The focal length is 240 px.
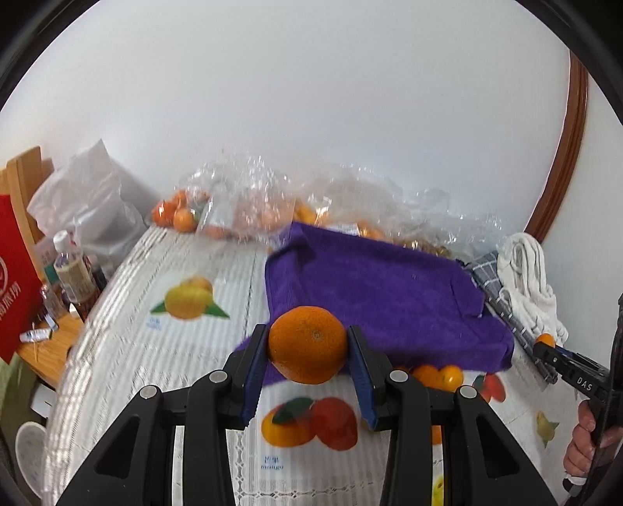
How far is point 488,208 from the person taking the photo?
47.0 cm

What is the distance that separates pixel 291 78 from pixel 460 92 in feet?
1.104

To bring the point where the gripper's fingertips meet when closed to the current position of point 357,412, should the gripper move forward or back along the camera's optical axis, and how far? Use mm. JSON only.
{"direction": "forward", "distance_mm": 55}

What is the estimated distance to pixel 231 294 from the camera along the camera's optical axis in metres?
0.262

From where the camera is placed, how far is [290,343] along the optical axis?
101 mm

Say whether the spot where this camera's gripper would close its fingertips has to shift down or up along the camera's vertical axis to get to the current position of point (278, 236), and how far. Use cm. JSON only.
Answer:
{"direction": "up", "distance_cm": 8.0}

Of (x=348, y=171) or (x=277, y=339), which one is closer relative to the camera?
(x=277, y=339)

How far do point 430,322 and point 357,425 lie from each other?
18.7 cm

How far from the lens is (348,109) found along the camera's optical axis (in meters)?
0.348

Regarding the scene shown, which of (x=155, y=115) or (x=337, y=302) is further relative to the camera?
(x=155, y=115)

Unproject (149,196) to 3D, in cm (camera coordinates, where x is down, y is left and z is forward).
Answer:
(-15.9, 34.5, 42.0)

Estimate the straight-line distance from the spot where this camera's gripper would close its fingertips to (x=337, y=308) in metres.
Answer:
0.153

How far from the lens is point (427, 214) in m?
0.410

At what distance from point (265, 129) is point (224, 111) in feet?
0.274

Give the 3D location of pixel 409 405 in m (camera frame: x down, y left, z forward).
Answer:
(0.042, -0.031, 0.060)

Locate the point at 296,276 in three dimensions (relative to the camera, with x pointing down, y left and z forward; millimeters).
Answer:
(8, 13, 263)

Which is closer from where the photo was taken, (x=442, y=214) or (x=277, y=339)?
(x=277, y=339)

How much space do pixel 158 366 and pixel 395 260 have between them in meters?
0.368

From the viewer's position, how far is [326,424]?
17.2 centimetres

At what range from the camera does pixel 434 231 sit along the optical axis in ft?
1.325

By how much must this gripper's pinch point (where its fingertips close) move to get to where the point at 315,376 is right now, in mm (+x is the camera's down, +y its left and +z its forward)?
(14, -4, -29)

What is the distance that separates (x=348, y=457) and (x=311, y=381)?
115mm

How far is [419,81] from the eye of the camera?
30.6 cm

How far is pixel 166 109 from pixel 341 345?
1.586ft

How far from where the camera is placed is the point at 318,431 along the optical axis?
0.165 metres

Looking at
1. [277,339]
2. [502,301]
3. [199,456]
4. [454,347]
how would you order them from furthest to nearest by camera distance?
[502,301]
[454,347]
[277,339]
[199,456]

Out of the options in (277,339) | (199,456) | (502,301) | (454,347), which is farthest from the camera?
(502,301)
